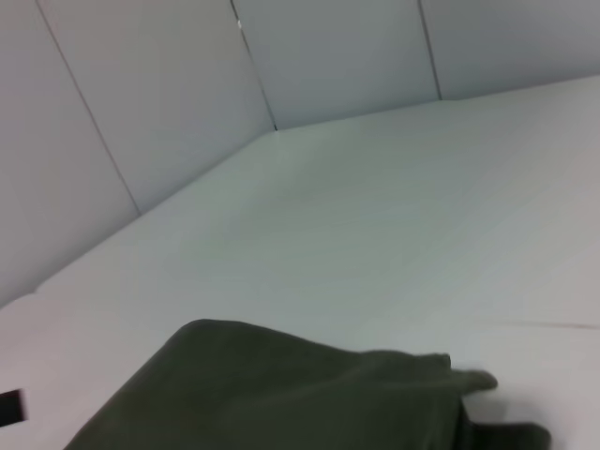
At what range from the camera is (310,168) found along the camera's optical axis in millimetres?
883

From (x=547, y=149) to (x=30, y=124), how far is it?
70.0 centimetres

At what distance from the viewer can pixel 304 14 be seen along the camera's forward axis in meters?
1.038

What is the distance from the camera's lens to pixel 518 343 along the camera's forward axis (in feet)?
1.198

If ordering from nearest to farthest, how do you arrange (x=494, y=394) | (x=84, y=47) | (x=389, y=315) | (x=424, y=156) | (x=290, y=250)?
(x=494, y=394) → (x=389, y=315) → (x=290, y=250) → (x=424, y=156) → (x=84, y=47)

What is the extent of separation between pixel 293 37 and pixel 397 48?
21.7 cm

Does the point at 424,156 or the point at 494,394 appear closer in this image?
the point at 494,394

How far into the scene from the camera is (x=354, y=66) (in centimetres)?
103.1

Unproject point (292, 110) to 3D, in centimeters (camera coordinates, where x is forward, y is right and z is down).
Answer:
(117.1, -2.7, -24.3)

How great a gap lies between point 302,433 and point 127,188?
28.24 inches

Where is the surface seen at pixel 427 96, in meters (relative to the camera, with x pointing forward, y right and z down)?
(0.978, 0.209, -0.226)

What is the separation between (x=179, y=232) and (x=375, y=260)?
378mm

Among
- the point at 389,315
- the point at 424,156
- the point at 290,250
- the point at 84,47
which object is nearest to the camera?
the point at 389,315

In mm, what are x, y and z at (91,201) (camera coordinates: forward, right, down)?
(923, -345, -43)

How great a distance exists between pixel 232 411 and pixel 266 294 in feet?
0.523

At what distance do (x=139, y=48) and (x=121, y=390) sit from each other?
0.679 meters

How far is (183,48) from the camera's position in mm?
1043

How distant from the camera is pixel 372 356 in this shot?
397 millimetres

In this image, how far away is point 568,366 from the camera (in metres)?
0.334

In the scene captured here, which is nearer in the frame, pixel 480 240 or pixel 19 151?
pixel 480 240

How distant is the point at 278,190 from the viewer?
832 millimetres

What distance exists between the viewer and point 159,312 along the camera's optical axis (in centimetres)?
59.4
